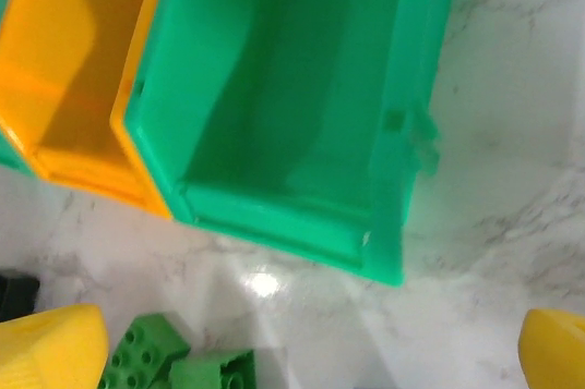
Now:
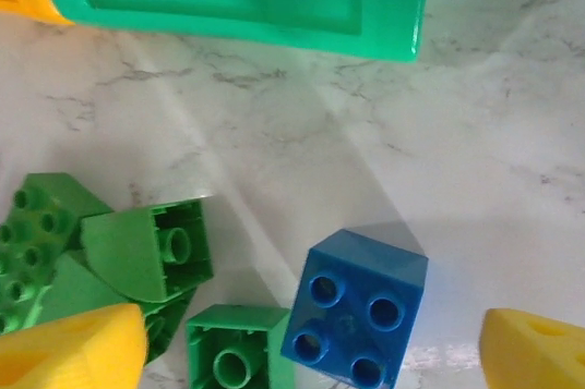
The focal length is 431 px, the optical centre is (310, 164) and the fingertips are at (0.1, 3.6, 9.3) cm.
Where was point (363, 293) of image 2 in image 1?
out of view
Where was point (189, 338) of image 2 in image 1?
out of view
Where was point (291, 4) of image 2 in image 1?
[319, 242]
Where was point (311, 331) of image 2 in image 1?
out of view
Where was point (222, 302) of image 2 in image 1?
out of view
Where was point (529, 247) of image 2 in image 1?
out of view
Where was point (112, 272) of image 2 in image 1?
out of view
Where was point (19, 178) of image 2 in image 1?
[129, 313]
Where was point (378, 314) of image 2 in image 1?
out of view
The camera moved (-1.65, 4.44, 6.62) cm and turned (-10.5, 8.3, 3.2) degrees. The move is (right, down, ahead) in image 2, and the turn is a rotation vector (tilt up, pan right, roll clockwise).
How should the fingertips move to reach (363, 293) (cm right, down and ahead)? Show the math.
Match in image 1: out of view, so can't triangulate
Estimated depth ≈ 11.1 cm
Right of the camera = (x - centre x) × depth / focal length = (363 - 310) × 11.1 / 431 = 1.4 cm
Down from the camera = (y - centre y) × depth / focal length = (293 - 164) × 11.1 / 431 = 3.3 cm
Offset = (right, down, depth) - fingertips = (1.4, 3.3, 11.1) - (0.1, 3.6, 9.3) = (1.3, -0.3, 1.8) cm
Is that point where the fingertips would close? no
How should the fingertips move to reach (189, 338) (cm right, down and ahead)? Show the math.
Match in image 1: out of view, so can't triangulate
Estimated depth ≈ 14.2 cm
Right of the camera = (x - centre x) × depth / focal length = (189 - 310) × 14.2 / 431 = -4.0 cm
Down from the camera = (y - centre y) × depth / focal length = (338 - 164) × 14.2 / 431 = 5.7 cm
Offset = (right, down, depth) - fingertips = (-4.0, 5.7, 14.2) - (0.1, 3.6, 9.3) = (-4.1, 2.1, 4.9) cm
Is that point where the fingertips would close? no
